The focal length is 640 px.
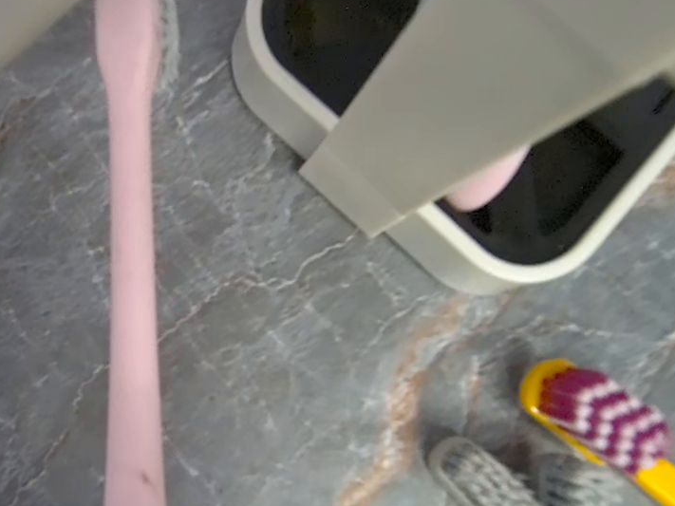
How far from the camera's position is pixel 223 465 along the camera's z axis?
137 mm

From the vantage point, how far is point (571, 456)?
141 millimetres

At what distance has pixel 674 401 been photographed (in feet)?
0.538

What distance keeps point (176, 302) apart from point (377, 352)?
4.5cm

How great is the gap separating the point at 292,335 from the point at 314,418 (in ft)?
0.058

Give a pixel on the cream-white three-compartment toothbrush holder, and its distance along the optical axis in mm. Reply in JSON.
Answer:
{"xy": [266, 95], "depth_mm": 137}

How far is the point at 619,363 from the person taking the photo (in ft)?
0.530

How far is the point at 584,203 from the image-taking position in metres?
0.144

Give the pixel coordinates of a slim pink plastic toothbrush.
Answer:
(127,373)

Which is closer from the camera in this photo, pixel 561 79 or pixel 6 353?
pixel 561 79

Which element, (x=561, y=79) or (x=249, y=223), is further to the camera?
(x=249, y=223)

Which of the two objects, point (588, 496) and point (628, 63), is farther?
point (588, 496)

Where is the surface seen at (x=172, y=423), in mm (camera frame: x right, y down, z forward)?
(-35, 35, 135)

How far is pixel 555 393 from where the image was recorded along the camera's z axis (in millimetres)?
144

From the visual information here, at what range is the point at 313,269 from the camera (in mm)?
147

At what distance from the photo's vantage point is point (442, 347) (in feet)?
0.499

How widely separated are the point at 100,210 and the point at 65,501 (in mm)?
62

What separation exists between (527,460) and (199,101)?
0.102m

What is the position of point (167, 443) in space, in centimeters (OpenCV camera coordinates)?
(-3.6, 3.9, 13.4)
